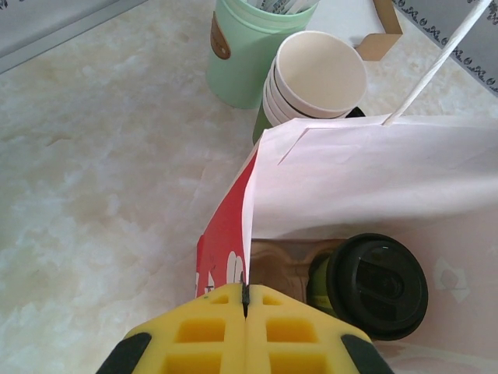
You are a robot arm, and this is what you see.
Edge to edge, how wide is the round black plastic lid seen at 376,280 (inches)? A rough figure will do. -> 3 in
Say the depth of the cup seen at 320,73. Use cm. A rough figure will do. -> 31 cm
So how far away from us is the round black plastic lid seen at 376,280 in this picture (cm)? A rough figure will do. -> 25 cm
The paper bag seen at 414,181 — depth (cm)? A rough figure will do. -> 20 cm
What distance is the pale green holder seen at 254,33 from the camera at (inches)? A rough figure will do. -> 12 in
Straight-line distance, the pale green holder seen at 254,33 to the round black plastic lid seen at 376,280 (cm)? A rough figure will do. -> 26 cm
